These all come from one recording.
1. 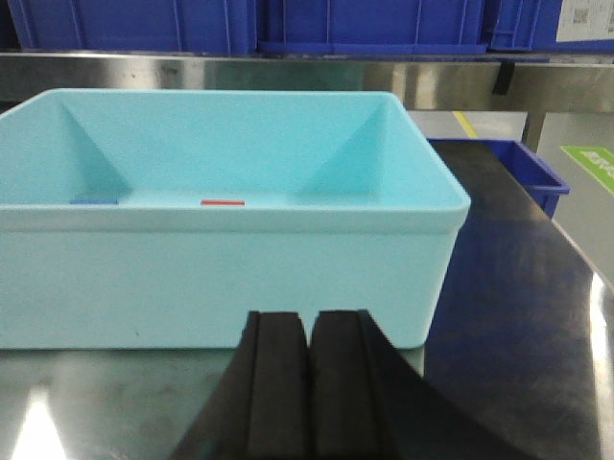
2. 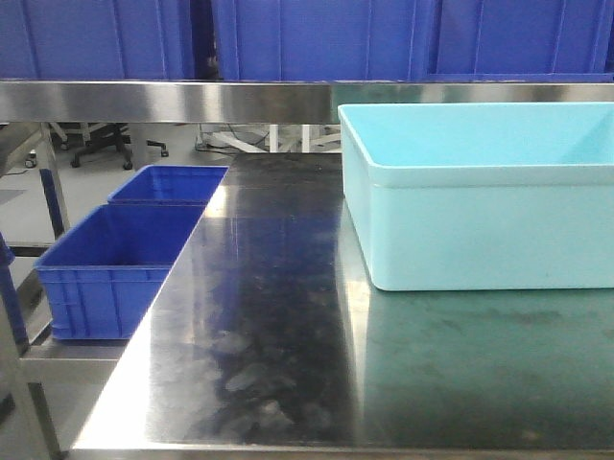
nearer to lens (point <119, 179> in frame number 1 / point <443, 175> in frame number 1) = point <443, 175> in frame number 1
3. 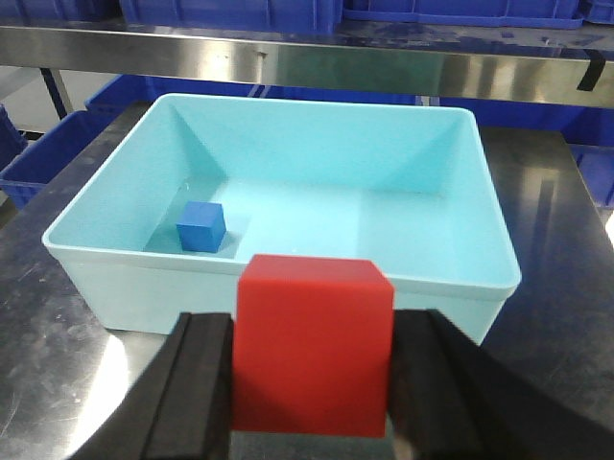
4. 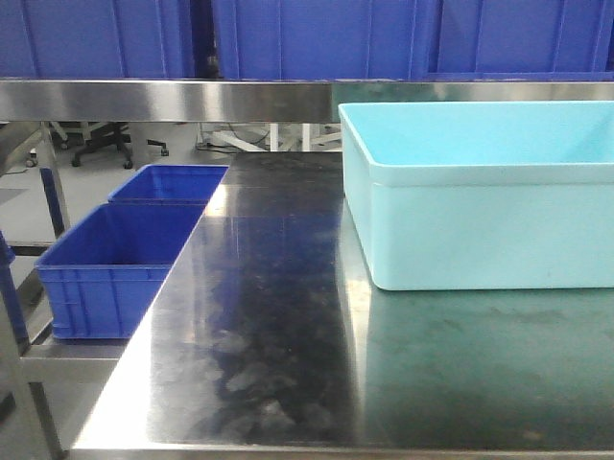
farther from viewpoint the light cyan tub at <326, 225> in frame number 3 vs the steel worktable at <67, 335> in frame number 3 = the light cyan tub
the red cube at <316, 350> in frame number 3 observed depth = 100 mm
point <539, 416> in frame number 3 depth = 68 mm
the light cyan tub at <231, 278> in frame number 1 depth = 263 mm
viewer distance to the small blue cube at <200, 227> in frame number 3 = 434 mm
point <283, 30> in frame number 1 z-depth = 731 mm
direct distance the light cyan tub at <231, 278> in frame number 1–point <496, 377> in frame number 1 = 165 mm
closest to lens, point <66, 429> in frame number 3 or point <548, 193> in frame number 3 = point <66, 429> in frame number 3
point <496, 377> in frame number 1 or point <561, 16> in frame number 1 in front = point <496, 377> in frame number 1
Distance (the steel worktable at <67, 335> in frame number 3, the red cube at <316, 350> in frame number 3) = 348 mm
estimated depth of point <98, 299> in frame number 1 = 271 mm
